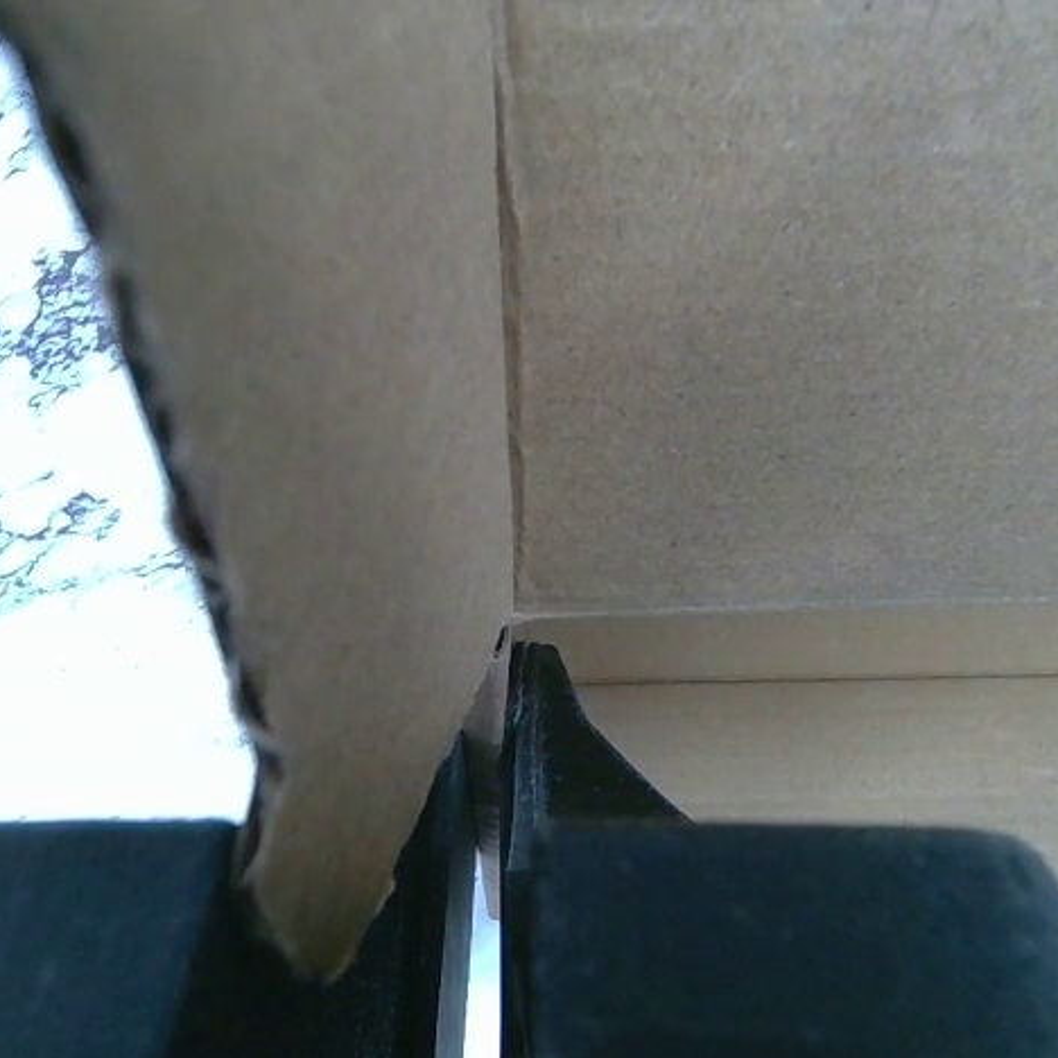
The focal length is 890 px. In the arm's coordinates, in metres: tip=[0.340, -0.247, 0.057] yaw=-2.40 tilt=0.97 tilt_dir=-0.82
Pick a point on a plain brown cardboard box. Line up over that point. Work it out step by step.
Plain brown cardboard box: pixel (869, 371)
Spot straight below the gripper: (510, 659)
Offset right in the image: about 0.040 m
Offset up in the image: about 0.031 m
Image right, in the arm's axes = (cos(yaw), sin(yaw)) = (cos(-2.40), sin(-2.40)) = (-0.737, -0.675)
Image up, in the arm's axes = (-sin(yaw), cos(yaw)) = (0.675, -0.737)
Move = offset right * image right + offset up * image up = 0.040 * (-0.737, -0.675) + 0.031 * (0.675, -0.737) = (-0.009, -0.050) m
Goal = tip + move = (0.340, -0.247) + (-0.009, -0.050) = (0.331, -0.297) m
Length of the move = sqrt((-0.009)^2 + (-0.050)^2) = 0.051 m
Lined up to begin with (within 0.02 m)? 0.051 >= 0.02, so no
